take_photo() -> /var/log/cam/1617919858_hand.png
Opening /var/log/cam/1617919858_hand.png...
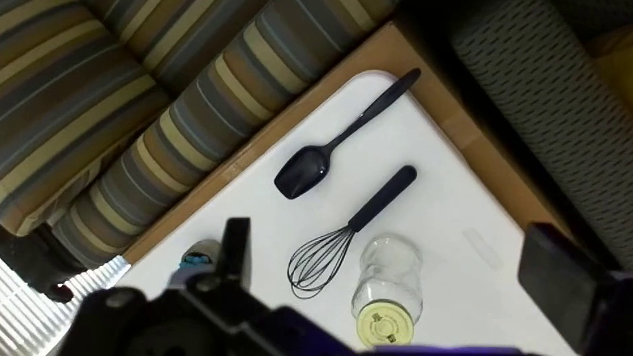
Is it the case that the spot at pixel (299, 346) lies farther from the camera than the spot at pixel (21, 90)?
no
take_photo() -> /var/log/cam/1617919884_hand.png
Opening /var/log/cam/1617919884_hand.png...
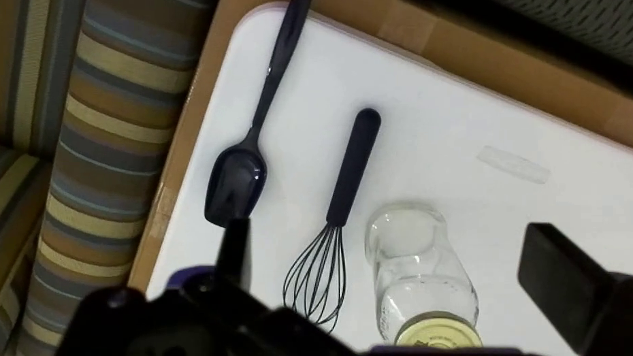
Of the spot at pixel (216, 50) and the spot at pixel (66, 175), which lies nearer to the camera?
the spot at pixel (216, 50)
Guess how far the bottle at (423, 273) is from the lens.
45.2cm
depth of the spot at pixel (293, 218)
53.7cm
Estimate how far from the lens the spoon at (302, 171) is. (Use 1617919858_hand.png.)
70.9cm
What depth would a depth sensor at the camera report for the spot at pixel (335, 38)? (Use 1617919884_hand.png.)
46.3cm
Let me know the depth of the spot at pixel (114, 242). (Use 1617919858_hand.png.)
93.2cm
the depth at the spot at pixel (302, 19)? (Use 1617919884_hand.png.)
45.0cm
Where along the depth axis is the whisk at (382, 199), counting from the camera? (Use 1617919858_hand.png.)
70.9cm
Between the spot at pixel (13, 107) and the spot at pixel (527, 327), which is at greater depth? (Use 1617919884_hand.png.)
the spot at pixel (13, 107)
